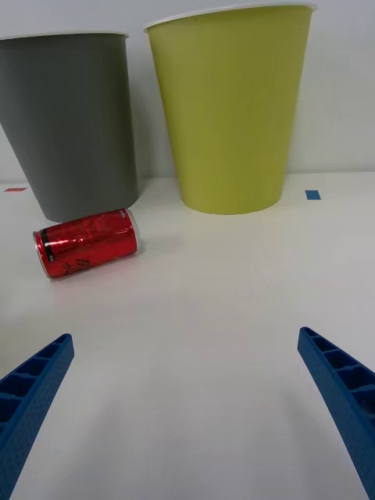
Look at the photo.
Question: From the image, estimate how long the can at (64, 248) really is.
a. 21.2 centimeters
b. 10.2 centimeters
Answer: b

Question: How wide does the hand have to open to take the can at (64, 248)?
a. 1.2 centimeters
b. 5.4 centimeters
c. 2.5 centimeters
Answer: b

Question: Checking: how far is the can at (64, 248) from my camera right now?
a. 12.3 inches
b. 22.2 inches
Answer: a

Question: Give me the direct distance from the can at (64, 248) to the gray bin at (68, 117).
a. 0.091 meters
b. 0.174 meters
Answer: b

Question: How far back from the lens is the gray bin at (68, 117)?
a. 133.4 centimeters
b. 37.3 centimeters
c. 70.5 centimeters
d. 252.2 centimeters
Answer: b

